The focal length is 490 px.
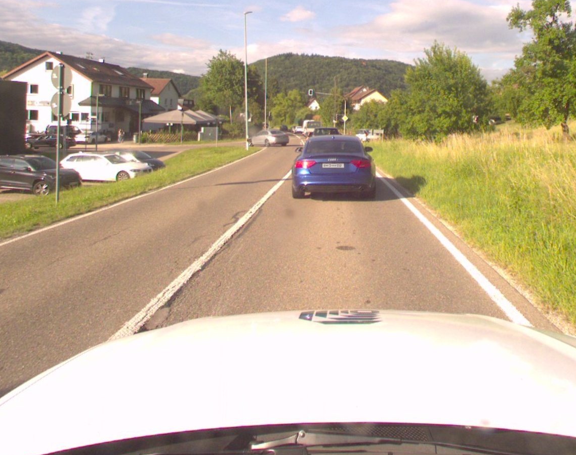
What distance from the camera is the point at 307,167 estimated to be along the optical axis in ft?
32.1

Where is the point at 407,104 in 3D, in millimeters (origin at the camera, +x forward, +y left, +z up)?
(29524, -7609, 7571)

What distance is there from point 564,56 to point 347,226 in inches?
874

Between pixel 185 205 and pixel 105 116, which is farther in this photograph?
pixel 105 116

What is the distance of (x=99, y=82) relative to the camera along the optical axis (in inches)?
2295

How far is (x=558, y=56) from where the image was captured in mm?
21060

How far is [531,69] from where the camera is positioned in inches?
940

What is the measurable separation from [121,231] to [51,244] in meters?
0.95

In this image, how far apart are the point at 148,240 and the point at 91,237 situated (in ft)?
2.95

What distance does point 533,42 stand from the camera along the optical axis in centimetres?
2475

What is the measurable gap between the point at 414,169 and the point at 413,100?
14.2 meters

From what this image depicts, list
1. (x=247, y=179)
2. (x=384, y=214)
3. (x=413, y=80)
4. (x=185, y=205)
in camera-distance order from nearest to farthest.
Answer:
1. (x=384, y=214)
2. (x=185, y=205)
3. (x=247, y=179)
4. (x=413, y=80)

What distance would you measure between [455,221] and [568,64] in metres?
20.3

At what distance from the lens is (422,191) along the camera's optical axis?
10767mm

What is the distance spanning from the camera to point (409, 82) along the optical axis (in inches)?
1154

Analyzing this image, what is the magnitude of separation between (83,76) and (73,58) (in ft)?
22.2

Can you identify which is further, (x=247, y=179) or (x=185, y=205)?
(x=247, y=179)

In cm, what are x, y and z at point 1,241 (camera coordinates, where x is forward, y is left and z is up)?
(754, 398, -12)

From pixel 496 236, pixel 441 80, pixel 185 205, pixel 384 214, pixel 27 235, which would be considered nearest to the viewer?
pixel 496 236

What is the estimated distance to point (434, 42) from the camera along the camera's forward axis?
28.8 m

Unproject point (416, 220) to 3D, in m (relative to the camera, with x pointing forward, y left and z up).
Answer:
(7.87, -2.10, 0.11)

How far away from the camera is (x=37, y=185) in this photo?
835 inches

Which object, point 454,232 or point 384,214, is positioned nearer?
point 454,232
